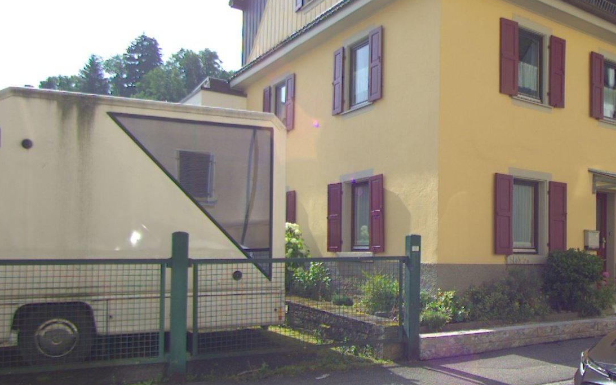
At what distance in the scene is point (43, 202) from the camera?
693cm

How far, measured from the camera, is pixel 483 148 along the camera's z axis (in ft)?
30.6

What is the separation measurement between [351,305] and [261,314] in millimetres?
1552

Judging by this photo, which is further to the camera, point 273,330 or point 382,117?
point 382,117

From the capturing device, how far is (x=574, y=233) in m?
10.4

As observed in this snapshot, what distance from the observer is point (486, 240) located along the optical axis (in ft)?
30.3

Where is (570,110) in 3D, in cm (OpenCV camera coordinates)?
(524, -159, 1060)

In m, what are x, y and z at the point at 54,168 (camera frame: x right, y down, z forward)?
(-2.88, -0.24, 6.98)

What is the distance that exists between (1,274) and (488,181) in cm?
709

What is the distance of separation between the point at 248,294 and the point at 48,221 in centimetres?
246

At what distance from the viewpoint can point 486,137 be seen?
940 centimetres

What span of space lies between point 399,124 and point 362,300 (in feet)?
10.0

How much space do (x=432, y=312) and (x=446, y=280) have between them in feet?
3.56

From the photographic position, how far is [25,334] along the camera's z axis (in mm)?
6886

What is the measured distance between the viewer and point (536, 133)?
10072 mm

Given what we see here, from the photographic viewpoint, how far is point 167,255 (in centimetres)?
627

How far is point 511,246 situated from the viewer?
971 centimetres

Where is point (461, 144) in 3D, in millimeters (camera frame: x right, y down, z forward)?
(2582, -793, 9128)

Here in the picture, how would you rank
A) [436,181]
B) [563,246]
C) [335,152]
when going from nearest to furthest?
[436,181] < [563,246] < [335,152]

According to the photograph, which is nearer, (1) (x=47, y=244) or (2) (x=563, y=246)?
(1) (x=47, y=244)

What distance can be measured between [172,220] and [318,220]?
5100 millimetres

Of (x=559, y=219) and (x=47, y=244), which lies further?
(x=559, y=219)

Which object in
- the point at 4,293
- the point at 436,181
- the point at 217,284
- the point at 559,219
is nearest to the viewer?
the point at 4,293
